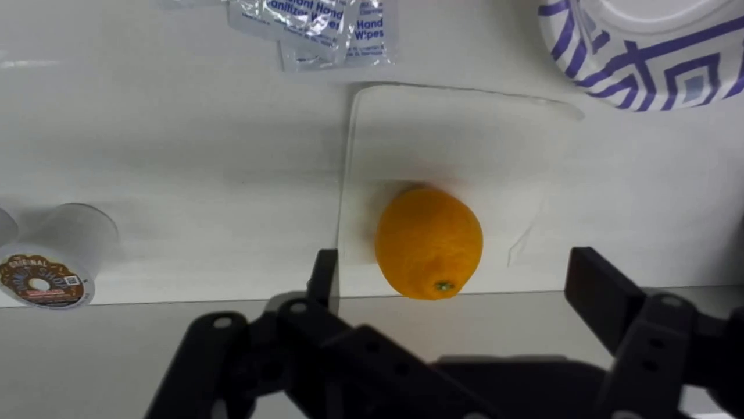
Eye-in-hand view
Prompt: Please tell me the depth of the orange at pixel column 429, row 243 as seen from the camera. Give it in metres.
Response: 0.223 m

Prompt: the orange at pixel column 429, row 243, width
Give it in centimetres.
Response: 6.1 cm

